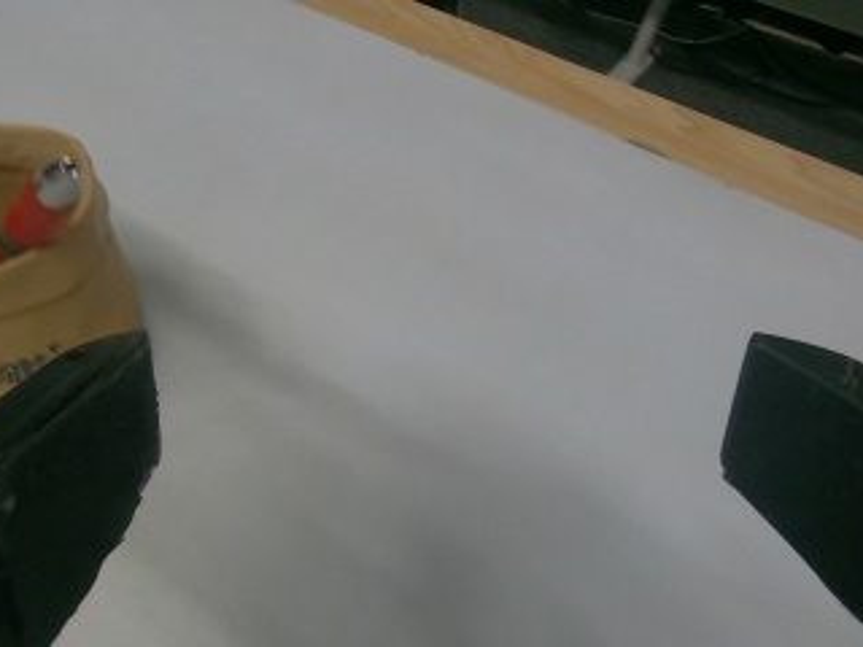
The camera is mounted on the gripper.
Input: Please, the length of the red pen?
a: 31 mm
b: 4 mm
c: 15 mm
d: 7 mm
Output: a
